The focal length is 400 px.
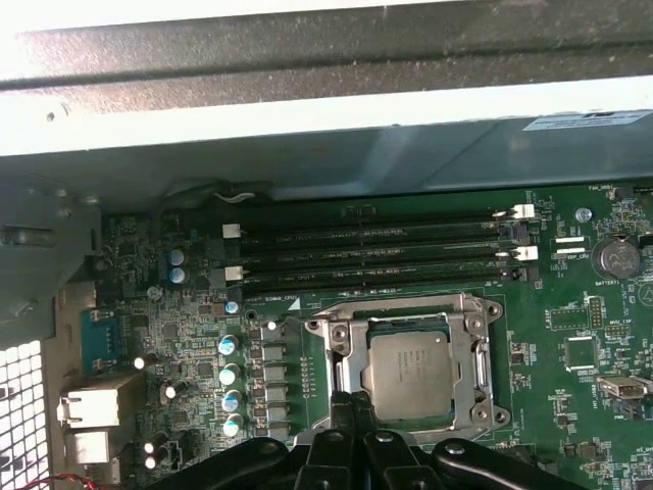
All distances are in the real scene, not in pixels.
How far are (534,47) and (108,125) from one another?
6.7cm

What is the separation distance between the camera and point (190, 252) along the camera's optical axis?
0.210m

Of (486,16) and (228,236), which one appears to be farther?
(228,236)

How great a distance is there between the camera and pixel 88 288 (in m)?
0.185

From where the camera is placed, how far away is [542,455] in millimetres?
209

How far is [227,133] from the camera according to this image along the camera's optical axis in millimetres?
63

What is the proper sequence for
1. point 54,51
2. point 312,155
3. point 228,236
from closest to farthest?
point 54,51, point 312,155, point 228,236

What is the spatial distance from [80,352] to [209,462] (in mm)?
135

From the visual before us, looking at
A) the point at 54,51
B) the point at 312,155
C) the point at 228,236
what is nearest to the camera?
the point at 54,51

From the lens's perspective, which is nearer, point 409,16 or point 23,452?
point 409,16

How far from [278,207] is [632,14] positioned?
16.6cm

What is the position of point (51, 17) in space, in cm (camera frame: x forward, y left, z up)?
(6.0, 4.2, 3.5)

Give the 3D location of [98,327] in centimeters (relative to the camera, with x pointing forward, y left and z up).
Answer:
(20.3, 11.6, -3.9)

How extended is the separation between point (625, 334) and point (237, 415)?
20.8cm

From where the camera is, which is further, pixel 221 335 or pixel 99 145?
pixel 221 335

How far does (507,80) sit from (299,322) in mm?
166

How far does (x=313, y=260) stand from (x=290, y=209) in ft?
0.096

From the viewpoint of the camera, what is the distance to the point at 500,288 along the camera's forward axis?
21.1 cm

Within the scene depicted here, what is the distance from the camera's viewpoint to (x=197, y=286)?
21.0cm

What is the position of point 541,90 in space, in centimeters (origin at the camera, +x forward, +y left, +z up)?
(6.3, -3.4, 2.5)

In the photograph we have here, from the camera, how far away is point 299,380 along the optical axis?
20.9 centimetres

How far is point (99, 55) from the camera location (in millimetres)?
61

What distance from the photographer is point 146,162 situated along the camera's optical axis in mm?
132
